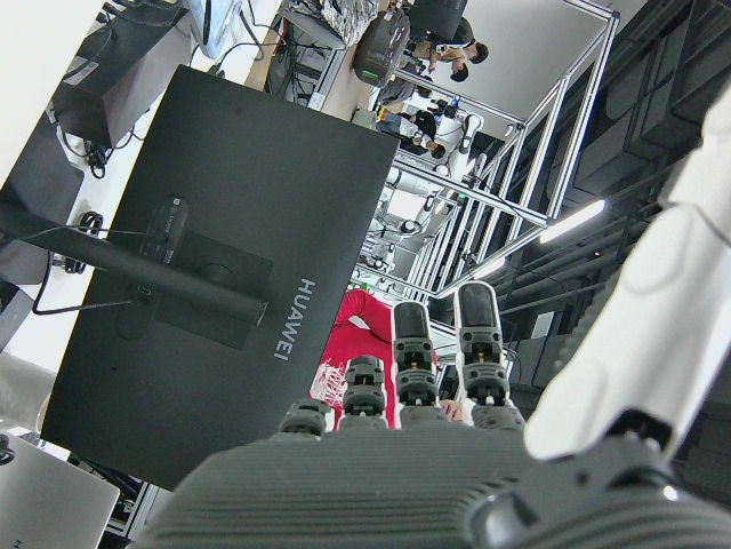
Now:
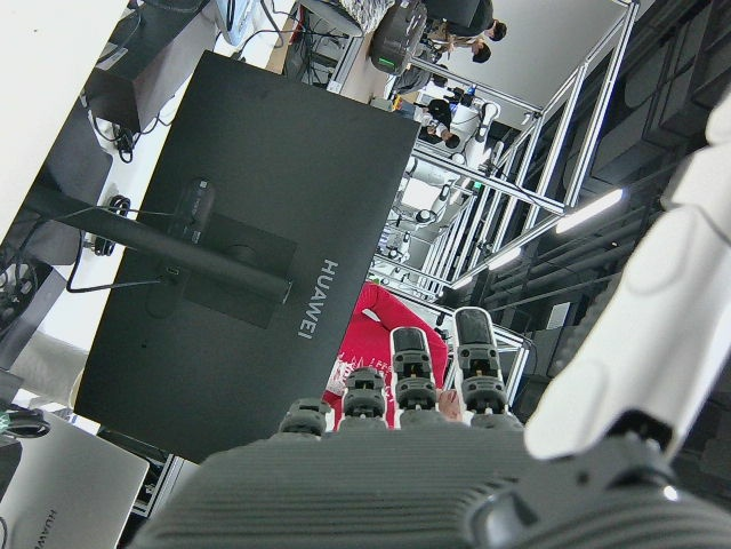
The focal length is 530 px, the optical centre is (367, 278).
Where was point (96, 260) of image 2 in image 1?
[67, 278]
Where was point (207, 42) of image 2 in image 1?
[182, 56]
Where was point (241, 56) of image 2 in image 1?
[220, 69]
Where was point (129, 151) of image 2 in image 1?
[101, 167]
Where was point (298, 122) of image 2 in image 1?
[274, 139]
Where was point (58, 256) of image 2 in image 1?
[25, 276]
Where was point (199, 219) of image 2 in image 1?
[172, 237]
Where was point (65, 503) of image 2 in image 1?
[32, 532]
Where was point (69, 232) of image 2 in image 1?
[36, 252]
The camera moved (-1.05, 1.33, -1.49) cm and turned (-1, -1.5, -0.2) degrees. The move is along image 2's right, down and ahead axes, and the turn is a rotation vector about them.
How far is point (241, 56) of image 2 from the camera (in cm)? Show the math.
In image 1: (220, 69)
Lens distortion: small
Corrected for the turn = (220, 69) rotated by (1, 1.5, 0.2) degrees = (235, 59)
Shift in x = 235 − 241 = -6 px, too small to triangulate
Depth ≈ 108.7 cm
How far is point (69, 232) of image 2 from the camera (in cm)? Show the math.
In image 1: (36, 252)
Lens distortion: small
Corrected for the turn = (36, 252) rotated by (1, 1.5, 0.2) degrees = (55, 242)
Shift in x = 55 − 69 = -14 px
Pixels from centre = 55 − 367 = -312 px
Depth = (focal length × move right − pixels from centre × move ahead) / shift = (530 × (-1.05) − (-312) × (-1.49)) / (-14) = (-556.5 − 464.88) / (-14) = -1021.38 / (-14) = 73.0 cm
